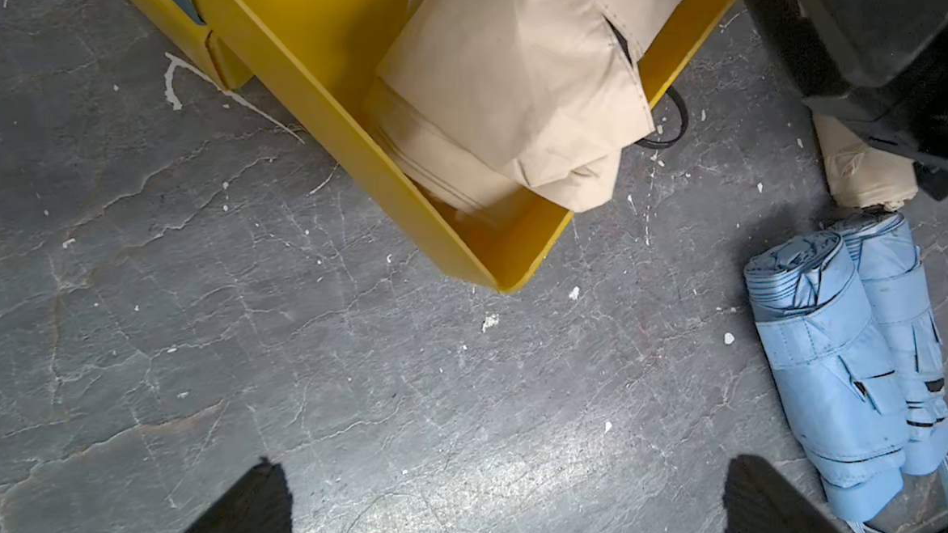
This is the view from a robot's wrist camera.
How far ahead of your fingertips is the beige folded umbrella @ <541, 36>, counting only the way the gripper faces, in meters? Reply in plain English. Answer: In the gripper's forward direction, the gap from the tips to the beige folded umbrella @ <541, 36> measures 0.088 m.
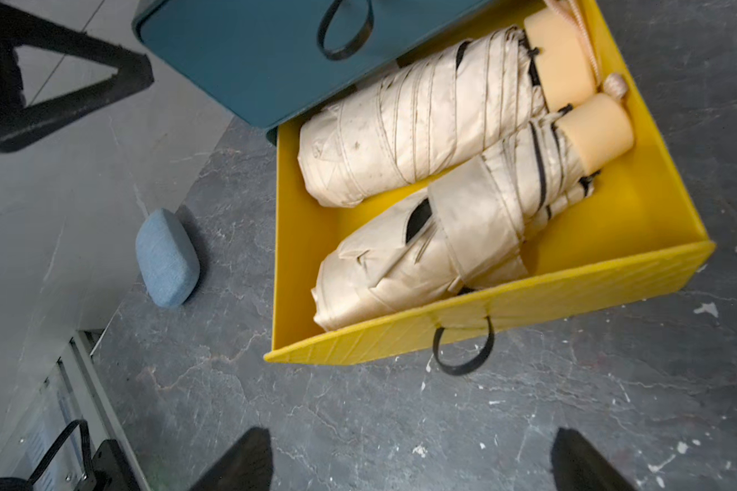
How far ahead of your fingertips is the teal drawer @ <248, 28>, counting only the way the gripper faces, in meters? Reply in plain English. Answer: In the gripper's forward direction, the gap from the tips to the teal drawer @ <248, 28> measures 0.127 m.
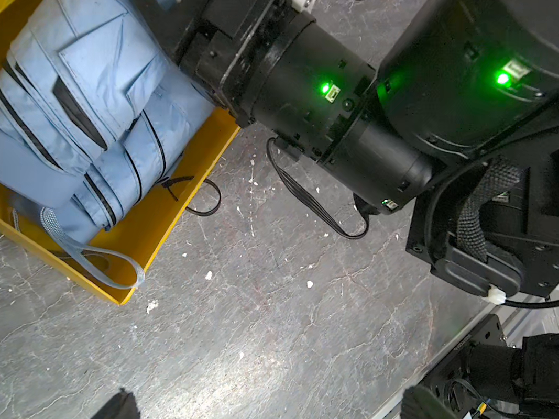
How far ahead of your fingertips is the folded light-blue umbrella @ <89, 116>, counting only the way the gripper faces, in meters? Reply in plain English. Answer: In the gripper's forward direction, the gap from the tips to the folded light-blue umbrella @ <89, 116> measures 0.119 m.
